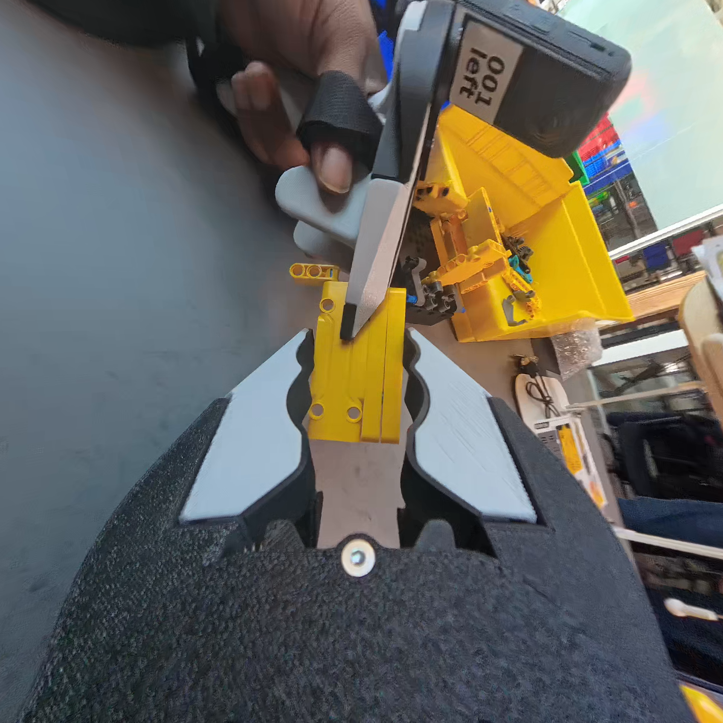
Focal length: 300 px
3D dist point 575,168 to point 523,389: 43.8 cm
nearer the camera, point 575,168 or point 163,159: point 163,159
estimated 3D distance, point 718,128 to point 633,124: 76.1 cm
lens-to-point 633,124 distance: 337.1 cm
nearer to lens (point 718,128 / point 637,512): point 637,512
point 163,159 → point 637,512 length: 213.5 cm
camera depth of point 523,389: 34.7 cm
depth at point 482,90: 16.6 cm
